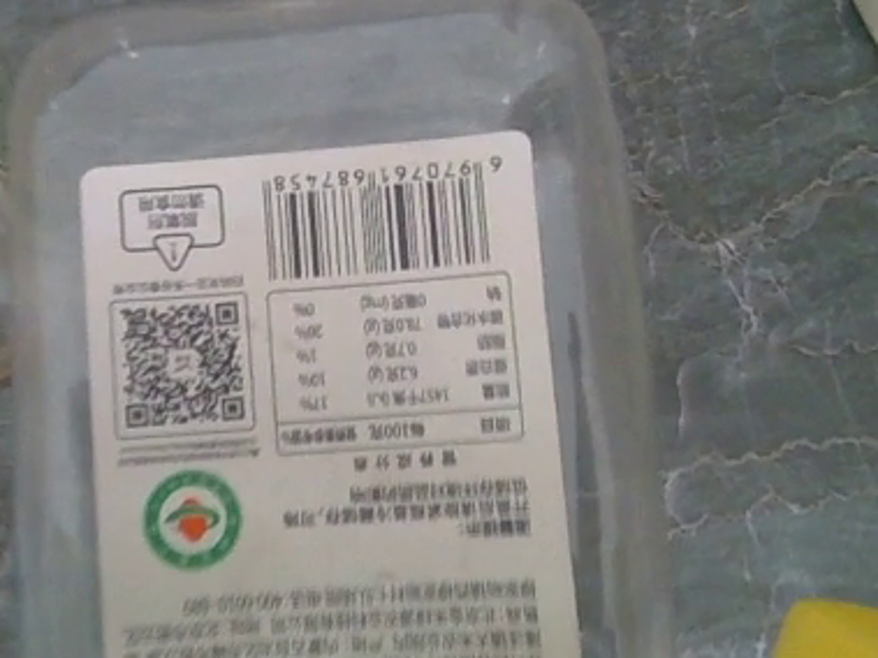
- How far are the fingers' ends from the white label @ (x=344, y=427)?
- 0.031 m
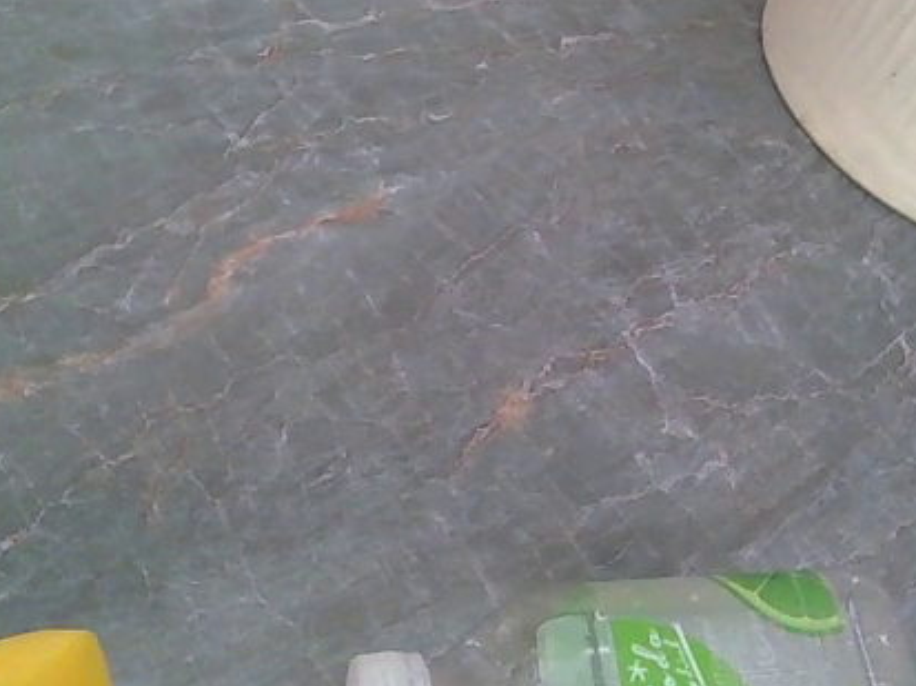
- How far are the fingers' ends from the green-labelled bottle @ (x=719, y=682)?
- 0.153 m
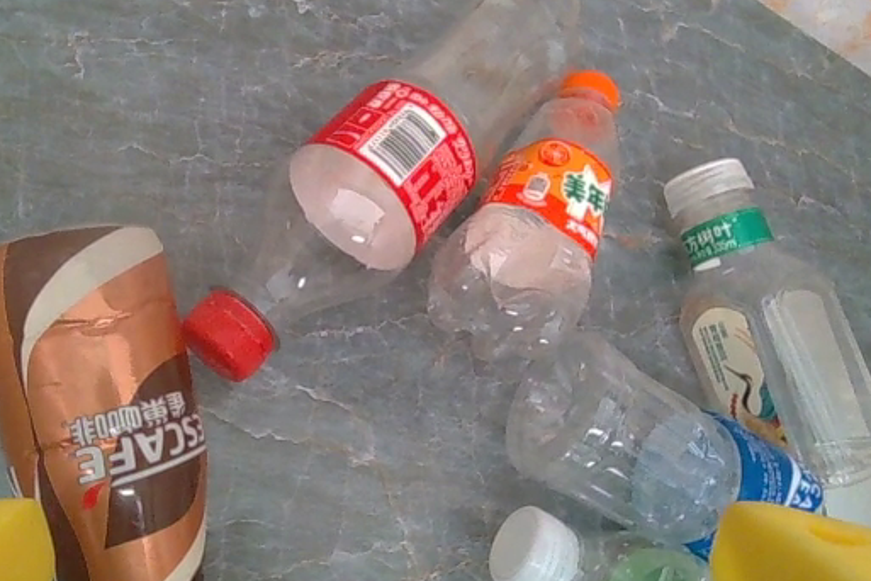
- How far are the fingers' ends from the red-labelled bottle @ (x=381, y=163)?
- 0.167 m
